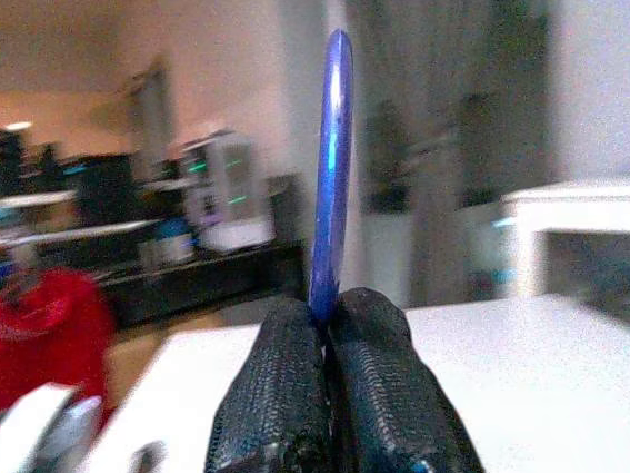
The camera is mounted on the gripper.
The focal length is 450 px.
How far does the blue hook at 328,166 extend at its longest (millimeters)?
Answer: 56 mm
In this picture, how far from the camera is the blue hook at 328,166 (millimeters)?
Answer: 78 mm
